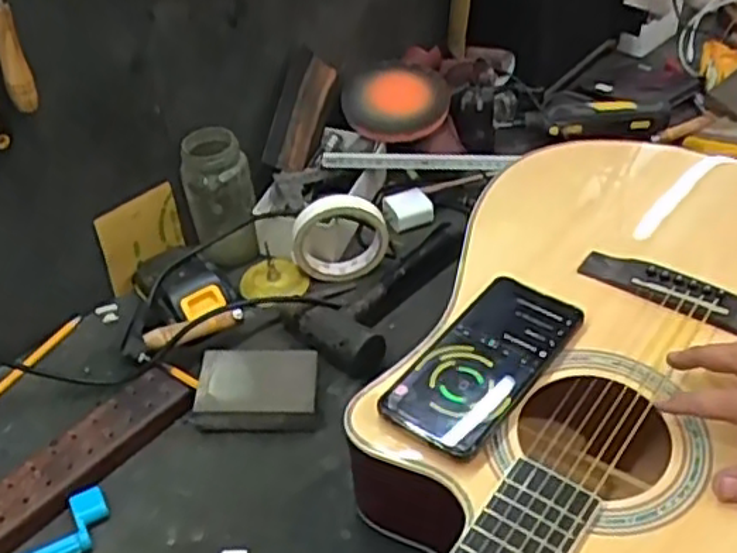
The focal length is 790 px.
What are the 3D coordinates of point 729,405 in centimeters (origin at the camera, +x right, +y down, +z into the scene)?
(21.8, 7.8, 47.6)

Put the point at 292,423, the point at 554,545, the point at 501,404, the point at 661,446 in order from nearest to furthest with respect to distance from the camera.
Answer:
the point at 554,545 → the point at 501,404 → the point at 661,446 → the point at 292,423

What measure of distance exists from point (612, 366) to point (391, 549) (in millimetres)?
211

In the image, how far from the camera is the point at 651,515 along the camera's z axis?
472 mm

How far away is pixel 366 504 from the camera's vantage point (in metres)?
0.574

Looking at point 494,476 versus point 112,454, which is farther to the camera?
point 112,454

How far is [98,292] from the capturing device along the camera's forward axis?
792mm

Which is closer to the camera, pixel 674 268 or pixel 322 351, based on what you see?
pixel 674 268

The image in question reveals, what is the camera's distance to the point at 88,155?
733 millimetres

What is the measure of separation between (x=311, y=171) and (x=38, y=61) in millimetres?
314

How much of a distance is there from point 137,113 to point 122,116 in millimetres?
15

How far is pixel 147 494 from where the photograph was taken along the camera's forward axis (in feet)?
2.080

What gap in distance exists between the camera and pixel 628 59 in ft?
3.835

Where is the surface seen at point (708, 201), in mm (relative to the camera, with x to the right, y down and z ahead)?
(306, -68, 710)

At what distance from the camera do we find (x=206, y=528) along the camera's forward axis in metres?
0.606

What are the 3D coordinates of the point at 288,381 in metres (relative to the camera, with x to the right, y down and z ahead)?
(-0.068, 0.090, 0.674)

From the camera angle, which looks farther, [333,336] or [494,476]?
[333,336]

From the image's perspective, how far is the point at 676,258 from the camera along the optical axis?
0.628 meters

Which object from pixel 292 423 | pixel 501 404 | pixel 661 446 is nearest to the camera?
pixel 501 404

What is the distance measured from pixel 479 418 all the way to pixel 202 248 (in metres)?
0.391

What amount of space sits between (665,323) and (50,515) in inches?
19.16

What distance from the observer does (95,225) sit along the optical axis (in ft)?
2.496

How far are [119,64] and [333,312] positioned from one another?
0.985ft
